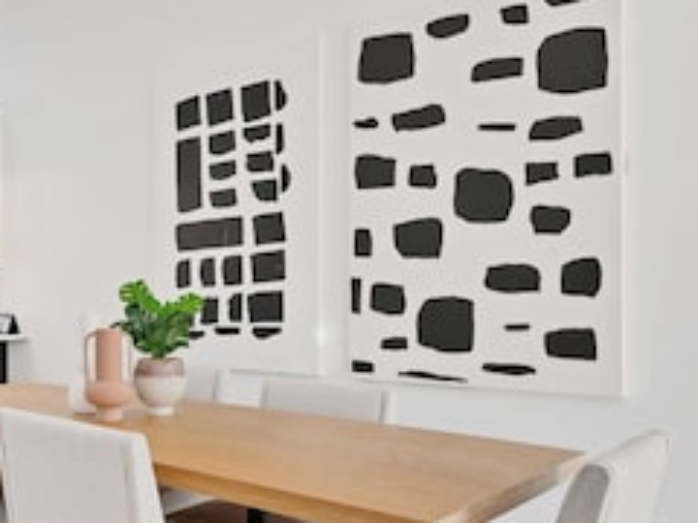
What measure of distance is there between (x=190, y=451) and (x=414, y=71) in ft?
6.73

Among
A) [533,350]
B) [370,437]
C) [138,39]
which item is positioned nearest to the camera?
[370,437]

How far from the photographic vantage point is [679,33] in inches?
119

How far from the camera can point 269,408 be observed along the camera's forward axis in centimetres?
290

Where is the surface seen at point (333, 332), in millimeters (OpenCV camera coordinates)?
(-102, 316, 3561)

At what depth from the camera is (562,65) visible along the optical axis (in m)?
3.15

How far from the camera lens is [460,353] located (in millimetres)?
3279

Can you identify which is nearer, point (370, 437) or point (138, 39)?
point (370, 437)

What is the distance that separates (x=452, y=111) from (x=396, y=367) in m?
1.04

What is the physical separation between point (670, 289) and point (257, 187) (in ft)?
5.55

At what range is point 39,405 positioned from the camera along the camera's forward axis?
8.35 feet

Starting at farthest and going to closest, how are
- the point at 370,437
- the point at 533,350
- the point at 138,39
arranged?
1. the point at 138,39
2. the point at 533,350
3. the point at 370,437

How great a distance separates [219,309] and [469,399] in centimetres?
125

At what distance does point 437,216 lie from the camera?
132 inches

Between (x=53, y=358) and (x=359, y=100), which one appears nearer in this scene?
(x=359, y=100)

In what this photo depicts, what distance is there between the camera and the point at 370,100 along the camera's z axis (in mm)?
3502

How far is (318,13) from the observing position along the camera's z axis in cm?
366

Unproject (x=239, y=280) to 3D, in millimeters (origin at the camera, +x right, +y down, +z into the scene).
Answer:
(-546, 91, 3800)

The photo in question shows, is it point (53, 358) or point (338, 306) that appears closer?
point (338, 306)

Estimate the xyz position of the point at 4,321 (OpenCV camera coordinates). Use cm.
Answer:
(-220, 38, 464)

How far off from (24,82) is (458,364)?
327 centimetres

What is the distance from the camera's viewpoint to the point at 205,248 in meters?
3.91

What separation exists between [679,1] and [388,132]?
104 cm
